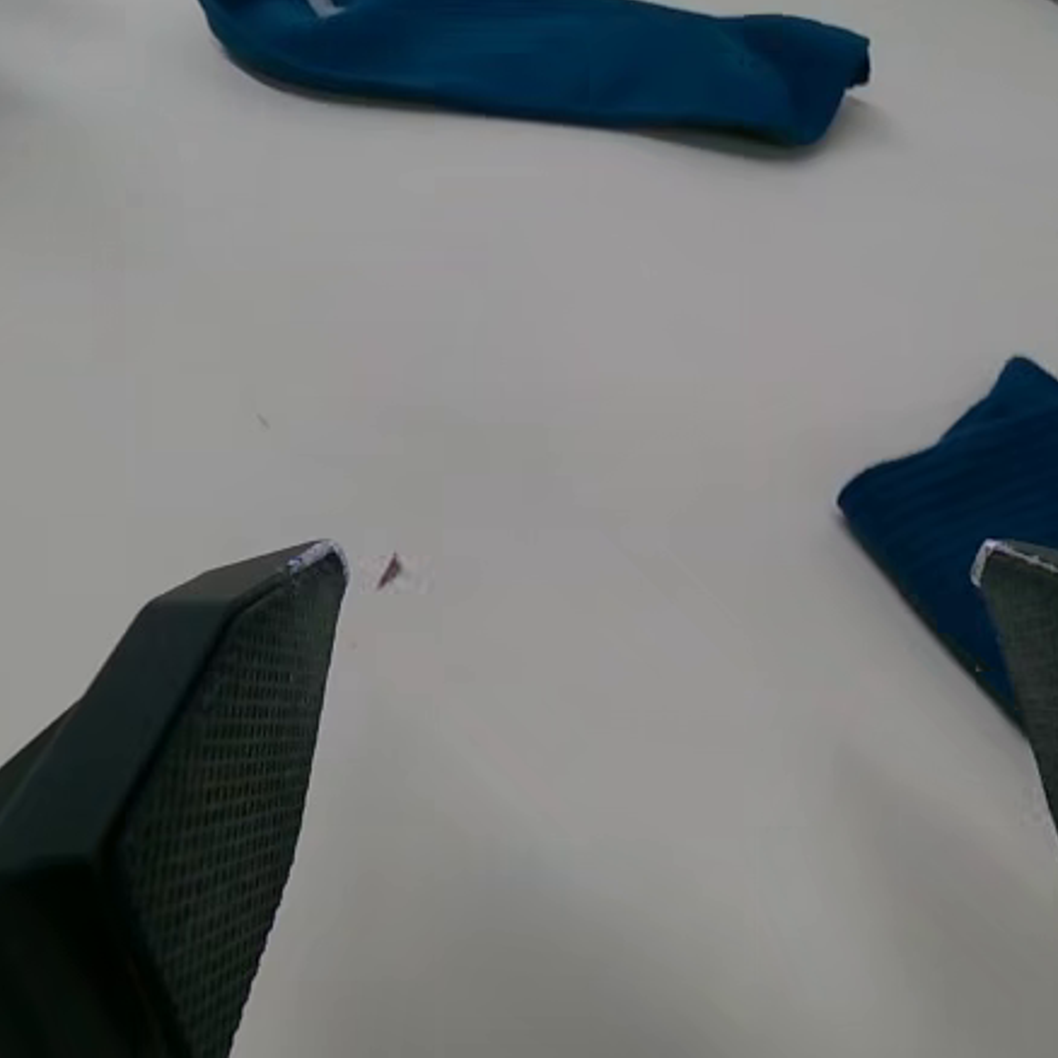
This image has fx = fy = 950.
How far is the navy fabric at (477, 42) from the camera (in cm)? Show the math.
Real span ≈ 20.1 cm
Opposite edges: (202, 7), (844, 91)
Span in pixels = √((844 - 202)² + (91 - 7)²) = 647 px
Distance = focal length · real span / span in pixels = 950 · 20.1 / 647 = 29.5 cm
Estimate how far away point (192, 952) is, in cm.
6.4
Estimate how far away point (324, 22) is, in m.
0.29
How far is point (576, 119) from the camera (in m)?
0.29
